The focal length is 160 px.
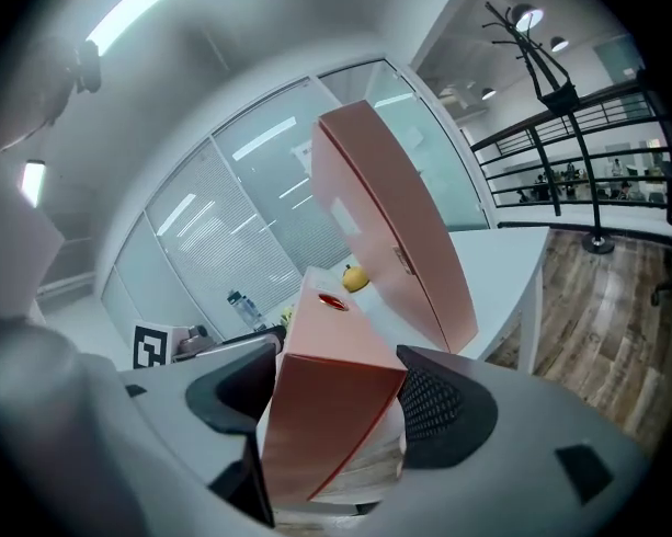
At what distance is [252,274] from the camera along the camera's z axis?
137.1cm

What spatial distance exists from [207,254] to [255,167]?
901mm

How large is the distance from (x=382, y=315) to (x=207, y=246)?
159.9 centimetres

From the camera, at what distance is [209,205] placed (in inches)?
47.59

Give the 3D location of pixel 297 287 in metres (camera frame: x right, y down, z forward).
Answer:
(-0.337, 0.170, 1.429)

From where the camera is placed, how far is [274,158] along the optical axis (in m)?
1.185

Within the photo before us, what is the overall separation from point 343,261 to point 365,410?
102.5 cm

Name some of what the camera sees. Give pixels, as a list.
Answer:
- box (325, 423)

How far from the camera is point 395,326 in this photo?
1.053 ft

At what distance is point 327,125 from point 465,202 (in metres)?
2.256

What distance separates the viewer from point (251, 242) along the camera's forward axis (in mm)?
1314

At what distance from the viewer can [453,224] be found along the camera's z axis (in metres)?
2.014

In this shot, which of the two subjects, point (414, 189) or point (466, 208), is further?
point (466, 208)

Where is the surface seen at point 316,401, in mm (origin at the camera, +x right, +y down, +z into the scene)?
(-9, 63, 66)

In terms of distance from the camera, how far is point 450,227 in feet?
6.917

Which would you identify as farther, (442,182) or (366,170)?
(442,182)

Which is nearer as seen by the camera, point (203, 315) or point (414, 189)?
point (414, 189)

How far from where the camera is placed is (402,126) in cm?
161.2
